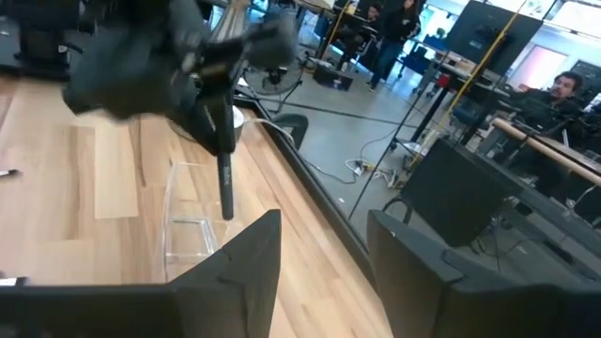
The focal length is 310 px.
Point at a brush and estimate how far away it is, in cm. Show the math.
Location: (225, 183)
Edges: (223, 153), (228, 219)
Apparent size = √((228 − 223)² + (219 − 153)²) = 66 px
Actual size ≈ 6.2 cm
Depth = focal length × actual size ÷ apparent size = 310 × 6.2 ÷ 66 = 29.1 cm
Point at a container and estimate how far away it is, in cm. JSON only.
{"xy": [188, 225], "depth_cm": 35.0}
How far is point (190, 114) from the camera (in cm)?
25.0
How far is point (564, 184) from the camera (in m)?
2.015
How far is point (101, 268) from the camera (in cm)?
27.3
